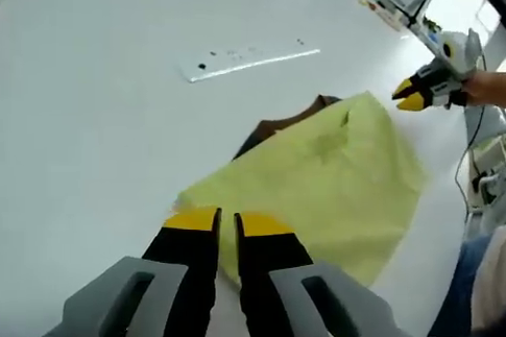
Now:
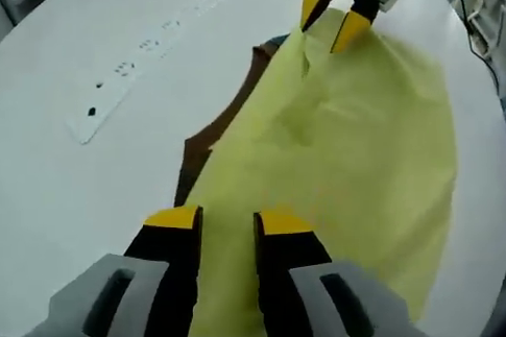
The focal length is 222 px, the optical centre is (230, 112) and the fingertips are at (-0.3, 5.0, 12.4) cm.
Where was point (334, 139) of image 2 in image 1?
[341, 169]
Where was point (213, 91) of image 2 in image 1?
[287, 104]
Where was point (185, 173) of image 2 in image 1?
[253, 138]
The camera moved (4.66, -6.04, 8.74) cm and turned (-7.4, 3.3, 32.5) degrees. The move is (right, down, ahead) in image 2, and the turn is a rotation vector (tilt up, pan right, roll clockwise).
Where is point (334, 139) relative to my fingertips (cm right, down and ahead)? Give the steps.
In image 1: (341, 169)
Lens distortion: large, but it mostly cancels out here
With the camera's turn undone = (341, 169) rotated by (7.4, -3.3, -32.5) degrees = (330, 77)
Parallax in y = 77 − 139 = -62 px
Pixels from centre = 77 − 112 = -35 px
Depth = (focal length × move down − pixels from centre × move ahead) ÷ parallax = (222 × (-6.04) − (-35) × 8.74) ÷ (-62) = (-1340.88 − (-305.9)) ÷ (-62) = -1034.98 ÷ (-62) = 16.7 cm
Right of the camera ≈ 8.5 cm
Down from the camera ≈ 2.2 cm
Offset = (right, down, depth) − fingertips = (8.5, 2.2, 16.7) − (-0.3, 5.0, 12.4) = (8.8, -2.8, 4.3) cm
Between the fingers? no
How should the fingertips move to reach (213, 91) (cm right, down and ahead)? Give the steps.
In image 1: (287, 104)
Lens distortion: small
With the camera's turn undone = (287, 104) rotated by (7.4, -3.3, -32.5) degrees = (254, 50)
Parallax in x = 254 − 213 = 41 px
Pixels from centre = 254 − 230 = 24 px
Depth = (focal length × move right − pixels from centre × move ahead) ÷ parallax = (222 × 4.66 − 24 × 8.74) ÷ 41 = (1034.52 − 209.76) ÷ 41 = 824.76 ÷ 41 = 20.1 cm
Right of the camera = (x − centre x) × depth ÷ focal length = (213 − 230) × 20.1 ÷ 222 = -1.5 cm
Down from the camera = (y − centre y) × depth ÷ focal length = (91 − 112) × 20.1 ÷ 222 = -1.9 cm
Offset = (right, down, depth) − fingertips = (-1.5, -1.9, 20.1) − (-0.3, 5.0, 12.4) = (-1.2, -6.9, 7.7) cm
Between the fingers? no
